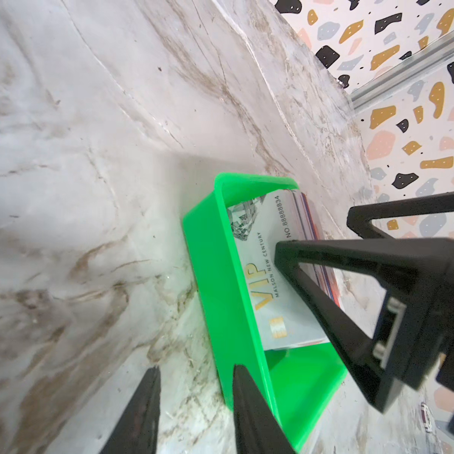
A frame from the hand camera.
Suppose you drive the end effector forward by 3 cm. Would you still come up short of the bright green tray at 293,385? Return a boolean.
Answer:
True
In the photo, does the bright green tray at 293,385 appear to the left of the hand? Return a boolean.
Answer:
False
